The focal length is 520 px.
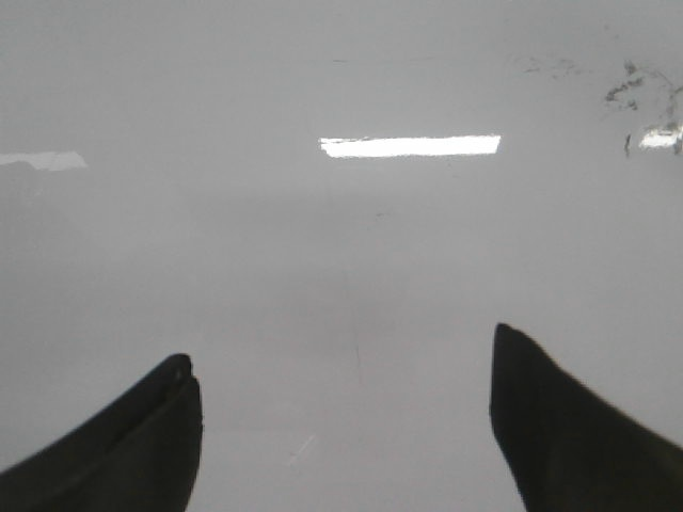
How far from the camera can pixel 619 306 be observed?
35.3cm

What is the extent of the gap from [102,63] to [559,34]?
0.292 m

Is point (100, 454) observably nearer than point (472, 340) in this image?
Yes

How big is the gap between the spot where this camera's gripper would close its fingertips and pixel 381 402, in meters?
0.268

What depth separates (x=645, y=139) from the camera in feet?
1.106

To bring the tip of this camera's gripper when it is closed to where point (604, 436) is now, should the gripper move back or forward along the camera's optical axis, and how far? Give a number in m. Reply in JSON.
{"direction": "back", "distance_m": 0.040}

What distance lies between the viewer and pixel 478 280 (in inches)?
13.96

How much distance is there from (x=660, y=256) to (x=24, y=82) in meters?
0.435

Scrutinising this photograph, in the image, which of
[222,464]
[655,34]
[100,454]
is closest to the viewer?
[100,454]

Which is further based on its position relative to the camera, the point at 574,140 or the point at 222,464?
the point at 222,464

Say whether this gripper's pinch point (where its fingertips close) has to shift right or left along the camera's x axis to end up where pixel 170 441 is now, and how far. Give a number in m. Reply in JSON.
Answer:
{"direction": "left", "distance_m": 0.034}

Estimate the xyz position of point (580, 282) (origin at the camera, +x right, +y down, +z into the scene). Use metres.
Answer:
(0.161, 0.026, 0.352)

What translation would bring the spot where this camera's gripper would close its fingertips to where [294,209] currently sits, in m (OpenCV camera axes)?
(-0.033, -0.055, 0.237)

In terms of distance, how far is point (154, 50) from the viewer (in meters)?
0.343

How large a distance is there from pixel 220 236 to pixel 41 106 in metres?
0.146

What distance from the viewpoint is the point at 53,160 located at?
35.9cm

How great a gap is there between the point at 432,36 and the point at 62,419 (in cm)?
37.2

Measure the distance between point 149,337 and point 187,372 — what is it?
29.0cm

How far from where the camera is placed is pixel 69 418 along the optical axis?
1.270ft

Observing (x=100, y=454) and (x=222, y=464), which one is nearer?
(x=100, y=454)

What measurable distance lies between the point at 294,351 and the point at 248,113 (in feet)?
0.542

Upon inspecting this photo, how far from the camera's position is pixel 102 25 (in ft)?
1.124

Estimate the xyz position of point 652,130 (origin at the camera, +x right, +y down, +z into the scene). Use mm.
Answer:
(199, -72, 336)

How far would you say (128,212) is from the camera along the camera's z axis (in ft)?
1.183

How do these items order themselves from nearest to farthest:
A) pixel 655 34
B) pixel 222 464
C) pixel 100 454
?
pixel 100 454
pixel 655 34
pixel 222 464

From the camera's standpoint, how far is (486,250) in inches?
13.83

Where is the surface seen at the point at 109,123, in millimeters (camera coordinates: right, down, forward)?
(-152, -80, 352)
